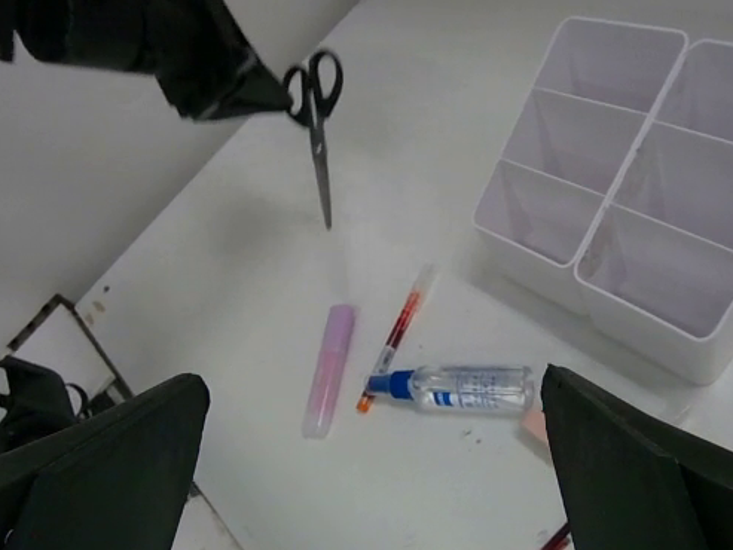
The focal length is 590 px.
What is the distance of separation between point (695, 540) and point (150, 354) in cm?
63.6

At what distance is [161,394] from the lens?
0.125 m

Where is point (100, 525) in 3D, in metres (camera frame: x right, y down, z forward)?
(-0.044, 0.042, 0.096)

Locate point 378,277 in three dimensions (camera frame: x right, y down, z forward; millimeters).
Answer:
(11, 3, 547)

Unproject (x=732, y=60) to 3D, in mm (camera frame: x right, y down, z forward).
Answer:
(210, -124, 332)

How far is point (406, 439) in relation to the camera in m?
0.442

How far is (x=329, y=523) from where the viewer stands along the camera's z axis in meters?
0.434

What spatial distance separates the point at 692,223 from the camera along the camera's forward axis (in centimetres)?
39.6

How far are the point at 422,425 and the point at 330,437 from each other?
0.081m

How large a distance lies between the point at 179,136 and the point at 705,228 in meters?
0.651

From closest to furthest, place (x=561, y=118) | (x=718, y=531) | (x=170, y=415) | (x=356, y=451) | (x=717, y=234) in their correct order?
(x=718, y=531)
(x=170, y=415)
(x=717, y=234)
(x=561, y=118)
(x=356, y=451)

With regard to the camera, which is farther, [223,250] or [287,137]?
[287,137]

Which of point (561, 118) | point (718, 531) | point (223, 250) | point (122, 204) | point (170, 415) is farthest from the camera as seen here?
point (122, 204)

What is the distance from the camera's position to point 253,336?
1.911 ft

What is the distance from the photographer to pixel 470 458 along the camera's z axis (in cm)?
41.0

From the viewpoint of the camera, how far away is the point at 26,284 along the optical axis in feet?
2.481

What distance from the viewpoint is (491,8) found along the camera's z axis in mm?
692

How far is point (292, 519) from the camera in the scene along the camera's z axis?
0.451m

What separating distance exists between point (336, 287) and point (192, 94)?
21.3 centimetres

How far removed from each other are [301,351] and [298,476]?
0.117 m

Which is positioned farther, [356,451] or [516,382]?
[356,451]

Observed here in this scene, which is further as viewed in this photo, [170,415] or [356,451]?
[356,451]

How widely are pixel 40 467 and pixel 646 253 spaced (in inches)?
14.70
